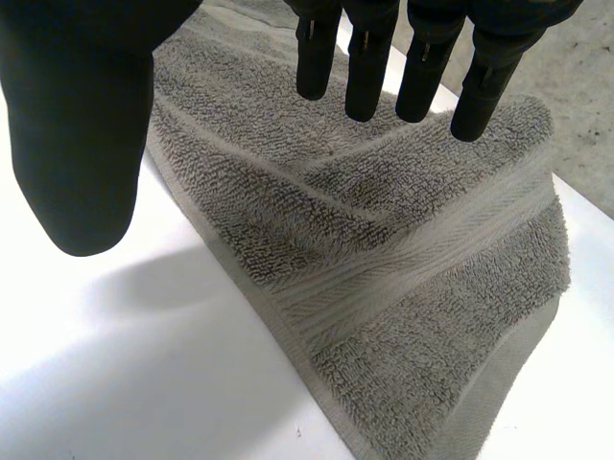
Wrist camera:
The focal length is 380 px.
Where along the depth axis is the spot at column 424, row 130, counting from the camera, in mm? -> 237 mm.
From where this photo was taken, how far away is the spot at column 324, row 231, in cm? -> 17.8 cm.
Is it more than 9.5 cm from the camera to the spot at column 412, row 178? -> Yes.
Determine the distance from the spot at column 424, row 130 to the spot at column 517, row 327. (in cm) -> 12.7 cm.
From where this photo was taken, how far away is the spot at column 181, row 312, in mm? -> 140 mm.
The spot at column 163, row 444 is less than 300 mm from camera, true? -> Yes.
